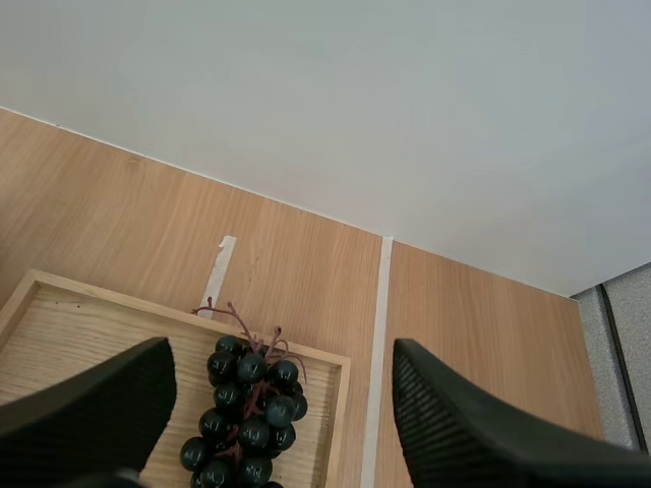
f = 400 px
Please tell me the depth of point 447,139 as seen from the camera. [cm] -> Approximately 31.8 centimeters.
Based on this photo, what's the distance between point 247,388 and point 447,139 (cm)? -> approx 24.7 centimeters
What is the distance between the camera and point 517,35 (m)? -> Roughly 0.240 meters from the viewpoint.
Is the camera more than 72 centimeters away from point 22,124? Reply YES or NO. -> NO
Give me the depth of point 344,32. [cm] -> Looks like 25.5 centimeters.
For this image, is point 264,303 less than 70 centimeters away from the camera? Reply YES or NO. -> YES
